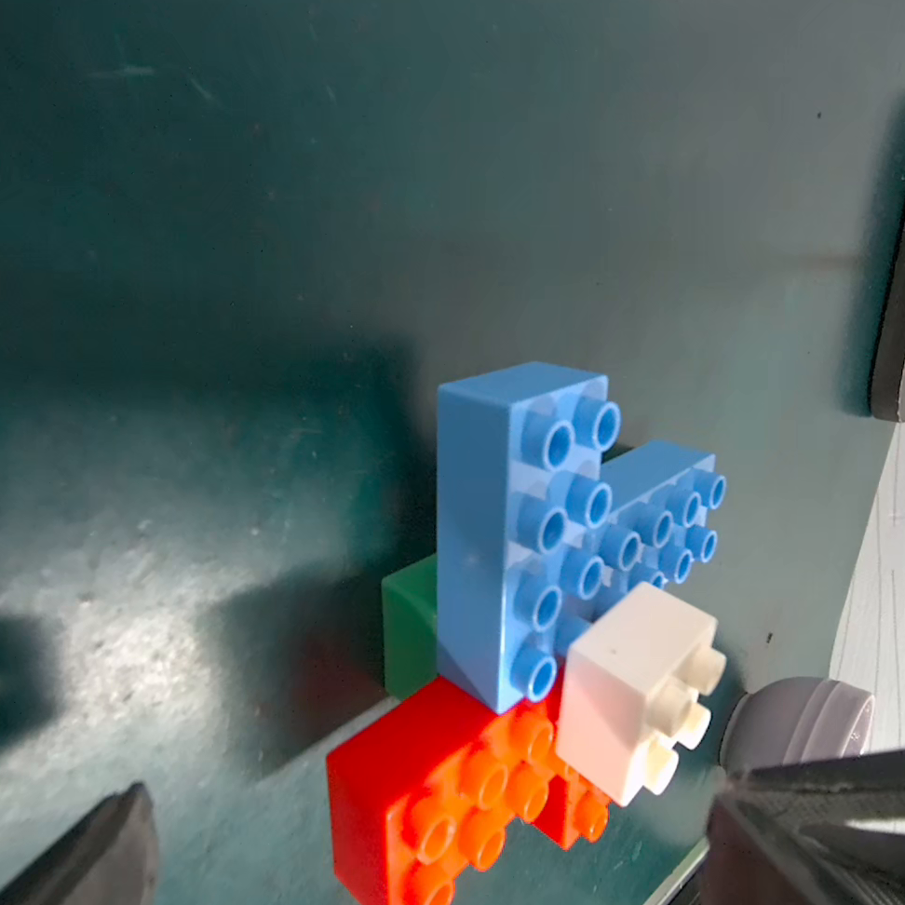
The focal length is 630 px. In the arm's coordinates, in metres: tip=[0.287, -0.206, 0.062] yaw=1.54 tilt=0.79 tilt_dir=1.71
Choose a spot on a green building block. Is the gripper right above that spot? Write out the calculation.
Green building block: at (406, 588)
Where the gripper would land: (256, 681)
Gap right in the picture: about 0.035 m
Gap up in the picture: about 0.010 m
Picture right, in the arm's axes = (cos(yaw), sin(yaw)) = (cos(1.54), sin(1.54)) = (0.031, 1.000)
Picture up, in the arm's axes = (-sin(yaw), cos(yaw)) = (-1.000, 0.031)
Move = gap right * picture right + gap up * picture up = 0.035 * (0.031, 1.000) + 0.010 * (-1.000, 0.031) = (-0.009, 0.035) m
New position = tip + move = (0.287, -0.206) + (-0.009, 0.035) = (0.278, -0.171) m
Length of the move = sqrt((-0.009)^2 + 0.035^2) = 0.036 m
Lined up (within 0.02 m)? 0.036 >= 0.02, so no
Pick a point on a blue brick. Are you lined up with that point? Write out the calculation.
Blue brick: at (530, 422)
Where the gripper would land: (256, 681)
Gap right in the picture: about 0.037 m
Gap up in the picture: about 0.052 m
Picture right, in the arm's axes = (cos(yaw), sin(yaw)) = (cos(1.54), sin(1.54)) = (0.031, 1.000)
Picture up, in the arm's axes = (-sin(yaw), cos(yaw)) = (-1.000, 0.031)
Move = gap right * picture right + gap up * picture up = 0.037 * (0.031, 1.000) + 0.052 * (-1.000, 0.031) = (-0.051, 0.039) m
New position = tip + move = (0.287, -0.206) + (-0.051, 0.039) = (0.236, -0.167) m
Length of the move = sqrt((-0.051)^2 + 0.039^2) = 0.064 m
Lined up (within 0.02 m)? 0.064 >= 0.02, so no
